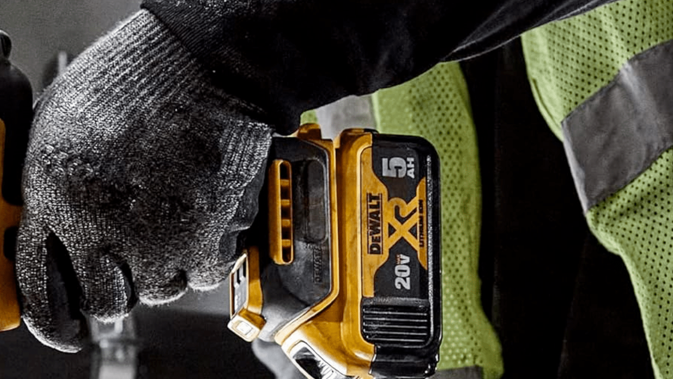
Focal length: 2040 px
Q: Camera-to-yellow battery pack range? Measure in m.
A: Around 0.975 m
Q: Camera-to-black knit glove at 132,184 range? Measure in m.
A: Around 0.912 m
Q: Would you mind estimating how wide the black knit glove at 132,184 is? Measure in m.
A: Around 0.103 m
